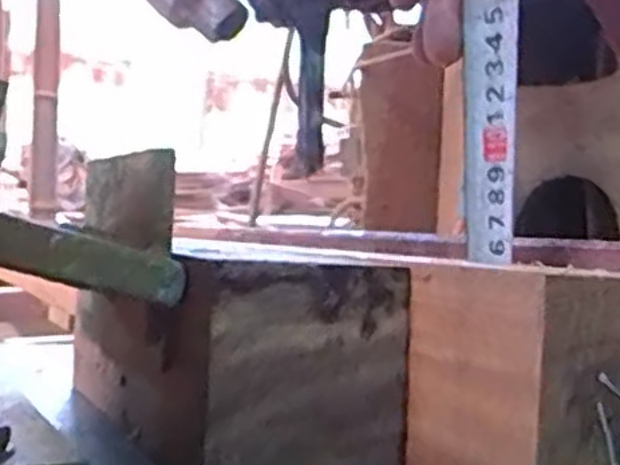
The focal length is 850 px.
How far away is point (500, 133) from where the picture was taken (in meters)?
0.333

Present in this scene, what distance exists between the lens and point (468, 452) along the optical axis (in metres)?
0.271

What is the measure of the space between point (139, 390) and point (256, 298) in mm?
84

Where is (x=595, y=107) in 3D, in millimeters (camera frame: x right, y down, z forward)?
(180, -79, 543)

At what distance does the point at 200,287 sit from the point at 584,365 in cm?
12.0

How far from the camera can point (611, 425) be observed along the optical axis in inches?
10.21

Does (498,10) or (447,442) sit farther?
(498,10)

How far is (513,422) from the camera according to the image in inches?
9.94

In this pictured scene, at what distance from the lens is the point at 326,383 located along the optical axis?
0.286 m

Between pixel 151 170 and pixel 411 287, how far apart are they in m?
0.102

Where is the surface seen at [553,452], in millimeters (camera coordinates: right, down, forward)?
(70, 64, 247)

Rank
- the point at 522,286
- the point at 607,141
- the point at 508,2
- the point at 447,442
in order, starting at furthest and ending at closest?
1. the point at 607,141
2. the point at 508,2
3. the point at 447,442
4. the point at 522,286

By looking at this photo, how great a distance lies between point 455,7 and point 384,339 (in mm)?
133

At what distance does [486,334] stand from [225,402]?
0.279 ft

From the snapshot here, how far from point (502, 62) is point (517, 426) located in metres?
0.145

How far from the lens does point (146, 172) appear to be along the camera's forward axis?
0.310 metres

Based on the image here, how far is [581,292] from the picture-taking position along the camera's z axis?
24.9 centimetres

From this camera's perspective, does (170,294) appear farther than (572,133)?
No

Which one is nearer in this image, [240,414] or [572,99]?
[240,414]

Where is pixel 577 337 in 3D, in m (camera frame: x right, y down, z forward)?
(0.078, 0.030, 0.250)

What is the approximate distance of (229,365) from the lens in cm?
27.2

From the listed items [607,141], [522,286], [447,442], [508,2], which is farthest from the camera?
[607,141]

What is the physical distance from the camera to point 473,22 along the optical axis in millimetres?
333
